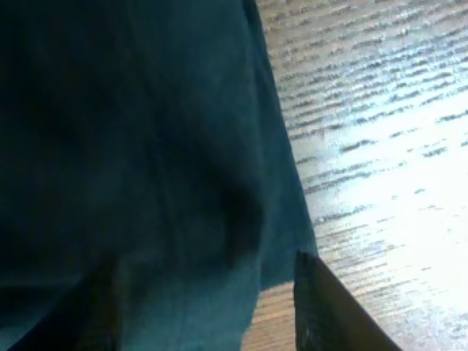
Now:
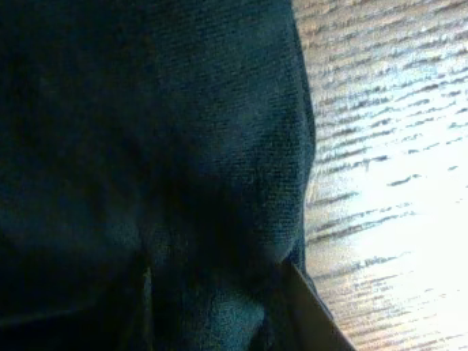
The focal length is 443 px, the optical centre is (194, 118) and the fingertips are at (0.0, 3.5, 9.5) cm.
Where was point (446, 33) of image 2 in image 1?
[385, 19]
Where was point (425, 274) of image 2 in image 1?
[375, 228]
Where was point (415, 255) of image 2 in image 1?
[366, 211]
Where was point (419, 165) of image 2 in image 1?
[367, 132]
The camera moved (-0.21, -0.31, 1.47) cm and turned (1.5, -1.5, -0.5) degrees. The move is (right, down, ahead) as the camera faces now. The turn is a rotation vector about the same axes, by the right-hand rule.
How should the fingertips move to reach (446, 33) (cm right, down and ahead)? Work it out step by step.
Match in image 1: (385, 19)
Lens distortion: small
With the camera's turn undone = (385, 19) rotated by (-1.5, 1.5, 0.5) degrees = (399, 32)
Parallax in x = 399 - 446 = -47 px
Pixels from centre = 399 - 194 = 205 px
Depth = (focal length * move right - pixels from centre * move ahead) / parallax = (443 * (-0.21) - 205 * 1.47) / (-47) = (-93.03 - 301.35) / (-47) = -394.38 / (-47) = 8.4 cm
Right of the camera = (x - centre x) * depth / focal length = (446 - 194) * 8.4 / 443 = 4.8 cm
Down from the camera = (y - centre y) * depth / focal length = (33 - 118) * 8.4 / 443 = -1.6 cm
From the fingertips = (right, down, depth) - fingertips = (4.8, -1.6, 8.4) - (0.0, 3.5, 9.5) = (4.8, -5.1, -1.1) cm
Is that point where the fingertips would close? no
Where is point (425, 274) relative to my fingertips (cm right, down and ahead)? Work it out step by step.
Match in image 1: (375, 228)
Lens distortion: small
With the camera's turn undone = (375, 228) rotated by (-1.5, 1.5, 0.5) degrees = (389, 243)
Parallax in x = 389 - 425 = -36 px
Pixels from centre = 389 - 194 = 195 px
Depth = (focal length * move right - pixels from centre * move ahead) / parallax = (443 * (-0.21) - 195 * 1.47) / (-36) = (-93.03 - 286.65) / (-36) = -379.68 / (-36) = 10.5 cm
Right of the camera = (x - centre x) * depth / focal length = (425 - 194) * 10.5 / 443 = 5.5 cm
Down from the camera = (y - centre y) * depth / focal length = (274 - 118) * 10.5 / 443 = 3.7 cm
From the fingertips = (right, down, depth) - fingertips = (5.5, 3.7, 10.5) - (0.0, 3.5, 9.5) = (5.5, 0.2, 1.0) cm
Is that point where the fingertips would close? no
